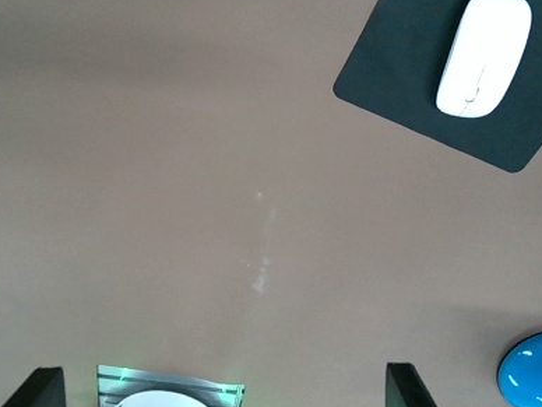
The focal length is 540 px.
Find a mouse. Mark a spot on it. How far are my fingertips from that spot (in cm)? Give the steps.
Where the fingertips would meet: at (228, 374), depth ≈ 16.4 cm
Mouse: at (496, 23), depth ≈ 43.3 cm
Forward = object depth - fingertip depth = 43.3 - 16.4 = 26.9 cm
Right of the fingertips ≈ 19.8 cm
Down from the fingertips ≈ -18.0 cm
Straight-line distance = sqrt(forward^2 + right^2 + down^2) = sqrt(26.9^2 + 19.8^2 + (-18.0)^2) = 37.9 cm
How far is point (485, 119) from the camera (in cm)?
49.8
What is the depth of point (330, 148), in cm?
52.2
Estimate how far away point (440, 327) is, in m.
0.636
